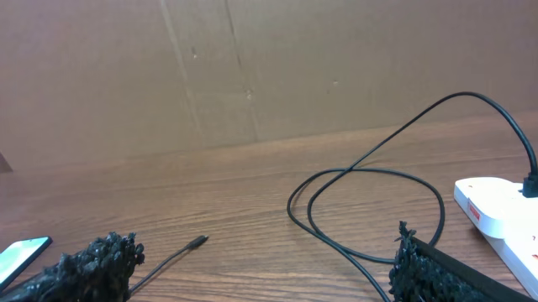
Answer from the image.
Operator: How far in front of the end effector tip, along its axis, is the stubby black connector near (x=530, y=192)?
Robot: Approx. 160 millimetres.
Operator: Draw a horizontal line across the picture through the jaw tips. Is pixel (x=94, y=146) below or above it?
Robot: Above.
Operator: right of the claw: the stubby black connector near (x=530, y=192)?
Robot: yes
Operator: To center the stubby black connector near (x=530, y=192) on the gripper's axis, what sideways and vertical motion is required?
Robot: Right by 264 millimetres and down by 81 millimetres.
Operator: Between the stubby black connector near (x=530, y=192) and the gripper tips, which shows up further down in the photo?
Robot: The gripper tips.
